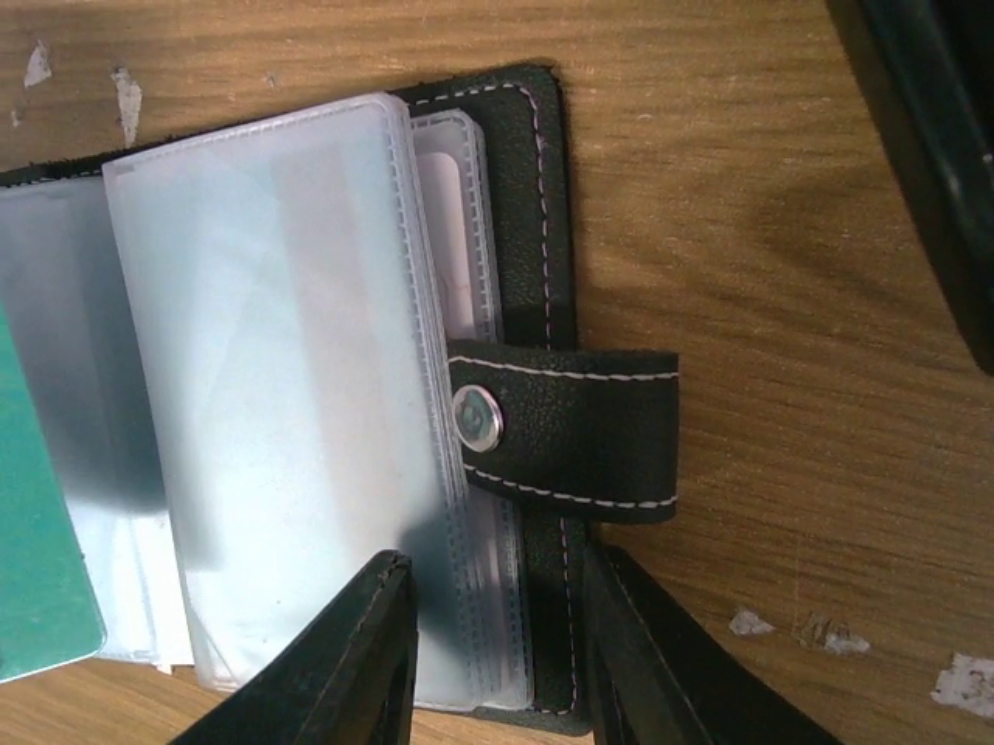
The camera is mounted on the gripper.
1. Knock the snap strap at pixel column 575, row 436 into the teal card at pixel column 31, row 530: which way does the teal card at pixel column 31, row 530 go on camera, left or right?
Left.
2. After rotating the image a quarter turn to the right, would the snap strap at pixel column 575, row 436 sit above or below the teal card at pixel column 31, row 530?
Below.
